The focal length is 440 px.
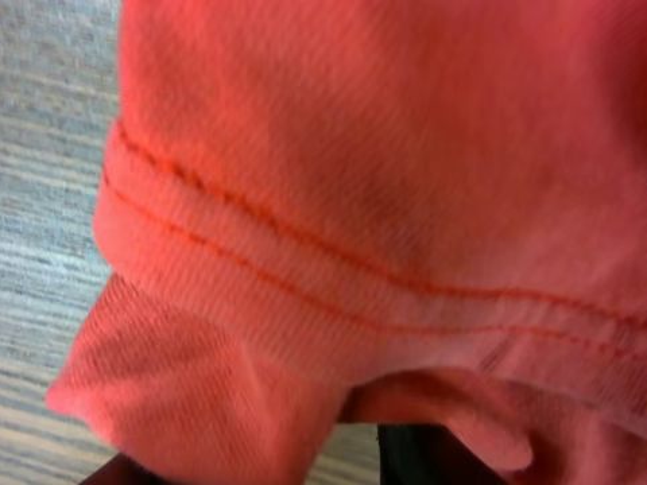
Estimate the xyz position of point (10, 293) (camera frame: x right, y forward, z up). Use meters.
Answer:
(-0.069, 0.092, -0.011)

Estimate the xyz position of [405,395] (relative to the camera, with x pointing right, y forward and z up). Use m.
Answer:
(0.014, 0.074, -0.026)

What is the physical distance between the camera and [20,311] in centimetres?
9.4

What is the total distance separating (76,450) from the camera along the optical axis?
112mm

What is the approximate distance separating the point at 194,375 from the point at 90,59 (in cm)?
5.6

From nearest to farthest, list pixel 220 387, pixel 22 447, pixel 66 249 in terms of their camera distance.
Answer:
pixel 220 387 < pixel 66 249 < pixel 22 447

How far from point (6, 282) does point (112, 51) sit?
0.056 metres

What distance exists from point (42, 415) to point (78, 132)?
0.248 feet

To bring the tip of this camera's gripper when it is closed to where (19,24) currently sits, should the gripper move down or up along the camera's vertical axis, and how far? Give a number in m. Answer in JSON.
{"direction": "up", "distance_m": 0.071}

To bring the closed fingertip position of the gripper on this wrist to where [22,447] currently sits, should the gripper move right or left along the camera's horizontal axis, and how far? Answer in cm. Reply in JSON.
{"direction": "left", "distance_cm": 7.5}

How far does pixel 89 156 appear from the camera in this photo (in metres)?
0.080

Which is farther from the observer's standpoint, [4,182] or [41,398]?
[41,398]

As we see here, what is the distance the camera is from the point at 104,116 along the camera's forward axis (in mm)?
77

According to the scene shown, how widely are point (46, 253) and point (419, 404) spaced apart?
0.261 ft

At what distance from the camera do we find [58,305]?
93 millimetres

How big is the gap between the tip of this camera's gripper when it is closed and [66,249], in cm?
5.8

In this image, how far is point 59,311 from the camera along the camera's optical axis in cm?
9.4

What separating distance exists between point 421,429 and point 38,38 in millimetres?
91

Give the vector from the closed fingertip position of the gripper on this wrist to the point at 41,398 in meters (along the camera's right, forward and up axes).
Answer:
(-0.065, 0.010, -0.005)

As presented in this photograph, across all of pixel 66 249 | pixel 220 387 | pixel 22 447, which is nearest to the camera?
pixel 220 387

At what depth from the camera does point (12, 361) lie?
10.0 centimetres

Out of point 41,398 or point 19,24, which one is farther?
point 41,398

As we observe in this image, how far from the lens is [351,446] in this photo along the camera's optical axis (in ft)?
0.357

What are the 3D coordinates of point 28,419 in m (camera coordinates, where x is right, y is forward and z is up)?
(-0.076, 0.108, -0.046)

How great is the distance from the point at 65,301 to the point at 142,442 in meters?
0.048

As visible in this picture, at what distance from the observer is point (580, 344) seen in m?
0.072

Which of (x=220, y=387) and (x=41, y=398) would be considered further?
(x=41, y=398)
